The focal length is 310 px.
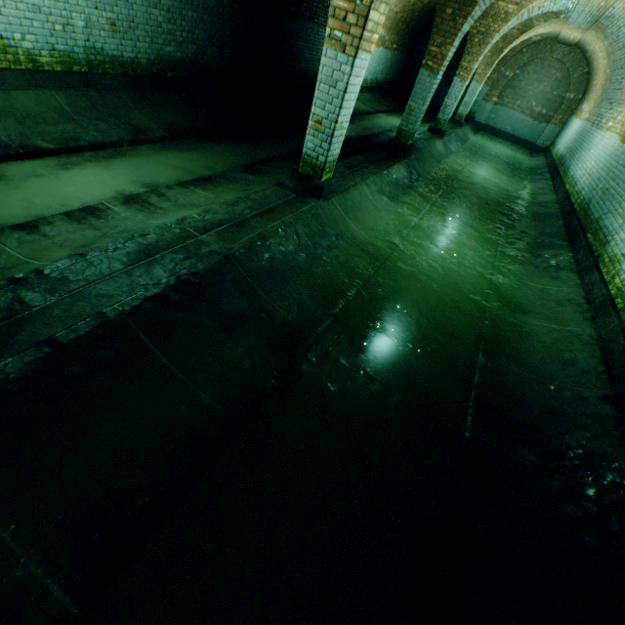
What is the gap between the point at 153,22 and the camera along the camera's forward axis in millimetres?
6305

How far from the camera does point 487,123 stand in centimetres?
1917

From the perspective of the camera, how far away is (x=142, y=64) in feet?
21.4

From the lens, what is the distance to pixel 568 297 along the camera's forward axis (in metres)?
5.03

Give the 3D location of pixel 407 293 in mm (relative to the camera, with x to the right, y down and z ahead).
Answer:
(1403, -281, 4605)

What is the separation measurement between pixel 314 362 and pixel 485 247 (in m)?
5.36

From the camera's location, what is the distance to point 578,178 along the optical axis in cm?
939

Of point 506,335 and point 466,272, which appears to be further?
point 466,272

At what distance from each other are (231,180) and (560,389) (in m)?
5.61

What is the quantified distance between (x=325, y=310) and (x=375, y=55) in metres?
17.0

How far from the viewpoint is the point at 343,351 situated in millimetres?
3453

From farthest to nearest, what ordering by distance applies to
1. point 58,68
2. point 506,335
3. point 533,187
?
point 533,187, point 58,68, point 506,335

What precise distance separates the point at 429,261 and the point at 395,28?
639 inches

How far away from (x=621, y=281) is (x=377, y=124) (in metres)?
11.6

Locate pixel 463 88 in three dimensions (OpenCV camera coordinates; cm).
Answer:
(538, -798, 1113)

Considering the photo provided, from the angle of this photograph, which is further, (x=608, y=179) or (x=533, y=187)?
(x=533, y=187)

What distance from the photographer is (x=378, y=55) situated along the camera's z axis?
15.2 metres

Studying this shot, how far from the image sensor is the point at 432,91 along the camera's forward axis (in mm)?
7734

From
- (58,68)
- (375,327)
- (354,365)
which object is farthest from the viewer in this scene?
(58,68)

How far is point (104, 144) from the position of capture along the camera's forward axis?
5289mm

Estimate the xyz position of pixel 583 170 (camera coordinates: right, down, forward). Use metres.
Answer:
(8.12, -4.26, 9.37)

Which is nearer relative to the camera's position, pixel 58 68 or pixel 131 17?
pixel 58 68

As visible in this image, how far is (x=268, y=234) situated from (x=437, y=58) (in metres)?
6.91
